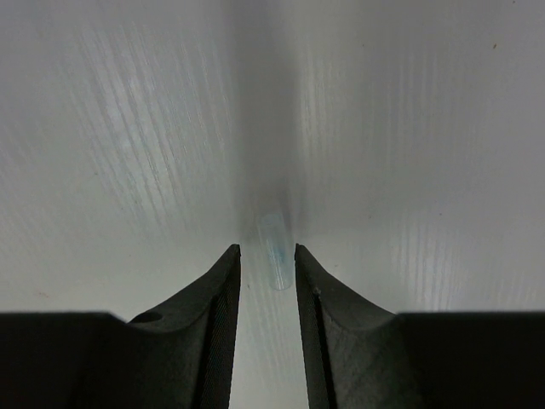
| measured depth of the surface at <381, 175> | 148 mm. |
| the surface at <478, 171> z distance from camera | 151 mm. |
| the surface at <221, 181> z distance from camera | 143 mm. |
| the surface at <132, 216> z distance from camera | 148 mm. |
